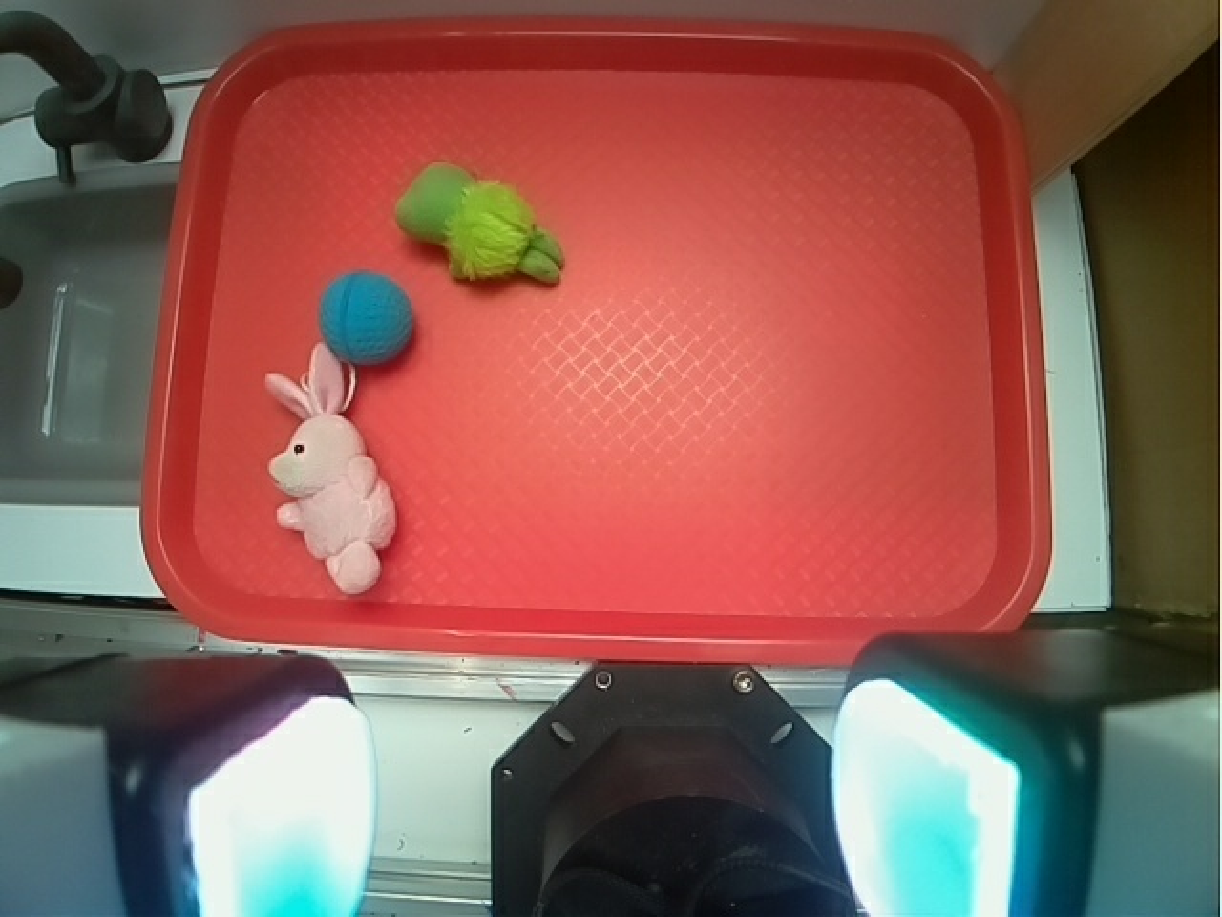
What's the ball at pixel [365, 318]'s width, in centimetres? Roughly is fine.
4 centimetres
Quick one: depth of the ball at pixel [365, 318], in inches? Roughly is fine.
12 inches
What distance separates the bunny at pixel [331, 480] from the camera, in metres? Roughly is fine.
0.29 metres
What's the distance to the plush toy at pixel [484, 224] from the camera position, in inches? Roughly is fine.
12 inches
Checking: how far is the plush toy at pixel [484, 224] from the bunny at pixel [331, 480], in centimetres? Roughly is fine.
14 centimetres
